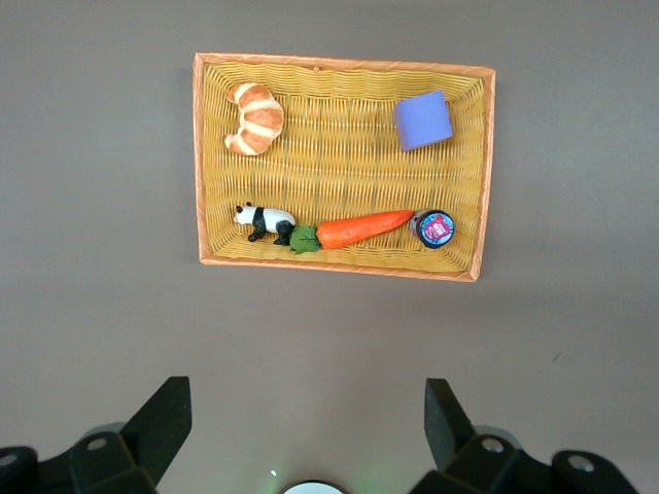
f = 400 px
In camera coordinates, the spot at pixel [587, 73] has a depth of fifty-seven centimetres.
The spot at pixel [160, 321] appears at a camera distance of sixty-four centimetres.
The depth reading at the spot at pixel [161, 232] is sixty-two centimetres.
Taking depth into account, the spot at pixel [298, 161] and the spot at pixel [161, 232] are twenty-four centimetres apart.
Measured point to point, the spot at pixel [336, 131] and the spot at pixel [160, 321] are forty-one centimetres apart.
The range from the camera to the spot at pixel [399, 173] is sixty centimetres.
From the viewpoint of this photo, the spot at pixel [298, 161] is sixty centimetres away.
